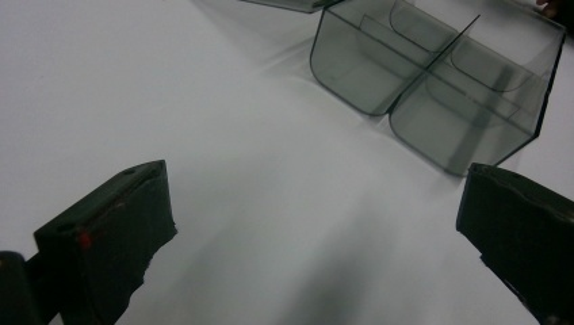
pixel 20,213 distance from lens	11 cm
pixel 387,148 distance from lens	17 cm
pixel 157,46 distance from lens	18 cm
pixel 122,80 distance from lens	16 cm
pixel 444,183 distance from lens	17 cm
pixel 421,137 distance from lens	17 cm
